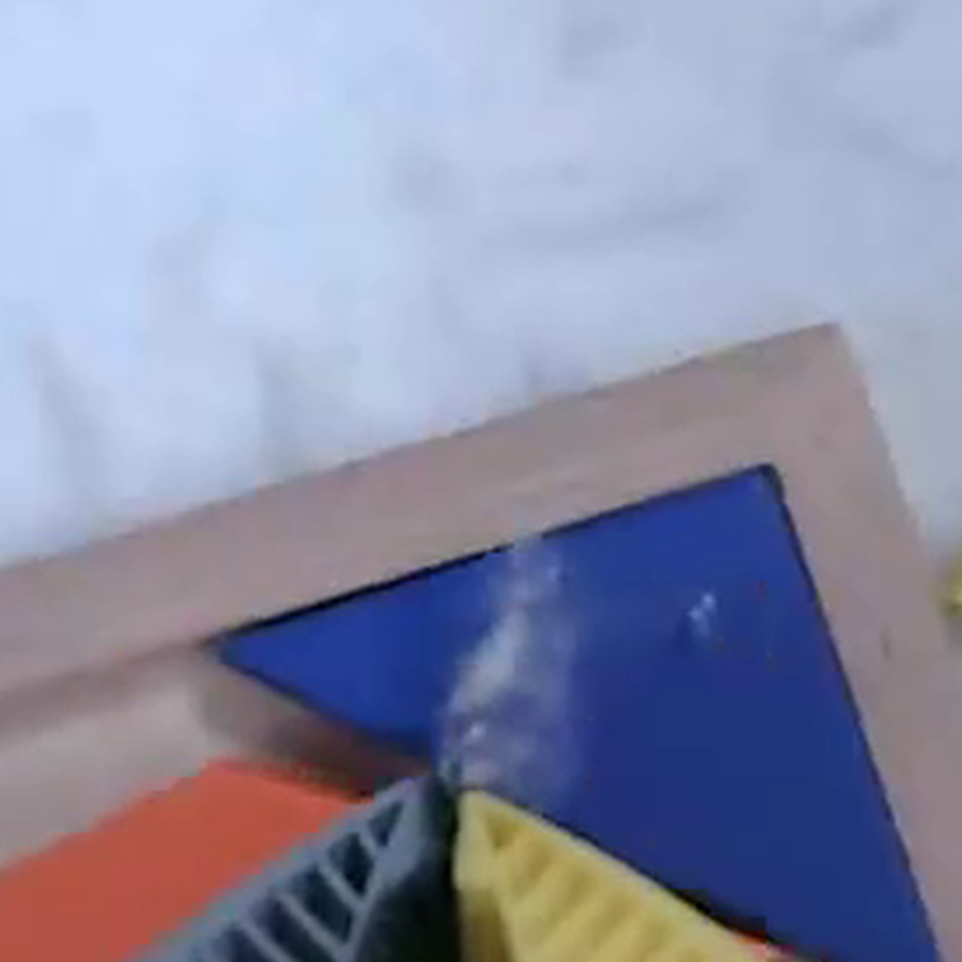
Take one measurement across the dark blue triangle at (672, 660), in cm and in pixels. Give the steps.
Real span ≈ 3.0 cm
Endpoints: (583, 835), (768, 474)
Span in the image = sqrt((768 - 583)^2 + (835 - 474)^2) = 406 px
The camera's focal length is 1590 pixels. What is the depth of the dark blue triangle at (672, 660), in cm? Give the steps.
Distance from the camera = focal length * real span / span in the image = 1590 * 3.0 / 406 = 11.7 cm
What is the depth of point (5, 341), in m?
0.122
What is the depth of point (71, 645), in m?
0.116
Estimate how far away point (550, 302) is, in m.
0.124
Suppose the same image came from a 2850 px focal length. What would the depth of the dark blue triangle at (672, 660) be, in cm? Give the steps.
Distance from the camera = focal length * real span / span in the image = 2850 * 3.0 / 406 = 21.1 cm
